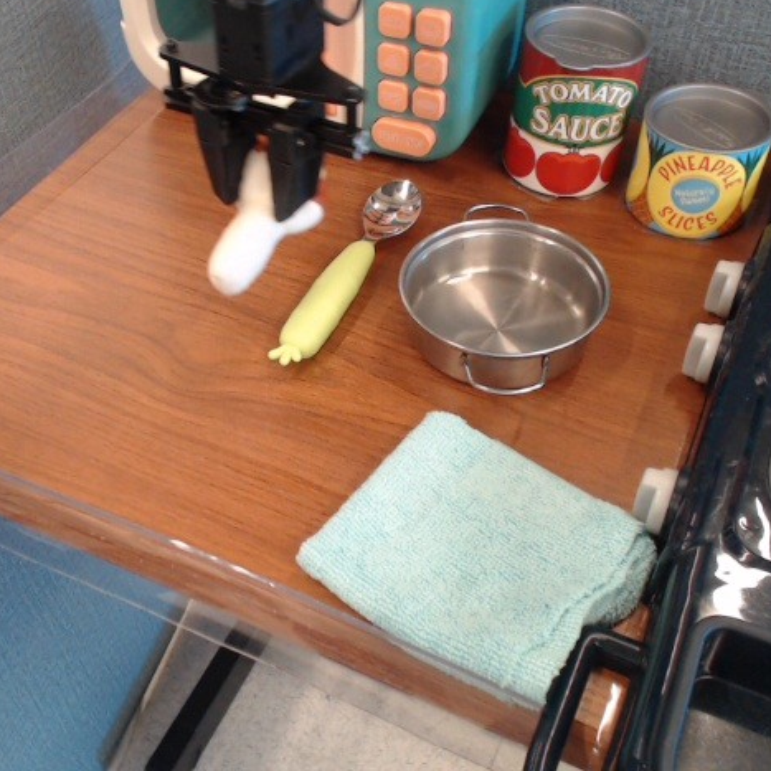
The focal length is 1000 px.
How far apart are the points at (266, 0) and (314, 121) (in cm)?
5.5
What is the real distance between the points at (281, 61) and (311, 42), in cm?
2.4
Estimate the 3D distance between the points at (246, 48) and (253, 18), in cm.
1.4
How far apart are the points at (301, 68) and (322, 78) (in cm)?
1.3
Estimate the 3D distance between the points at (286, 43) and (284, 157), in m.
0.05
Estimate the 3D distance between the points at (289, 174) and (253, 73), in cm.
4.5
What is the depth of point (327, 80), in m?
0.42
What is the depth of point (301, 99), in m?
0.43
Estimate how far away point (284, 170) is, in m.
0.44
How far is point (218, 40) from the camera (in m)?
0.42
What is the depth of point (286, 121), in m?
0.43
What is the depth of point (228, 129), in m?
0.45
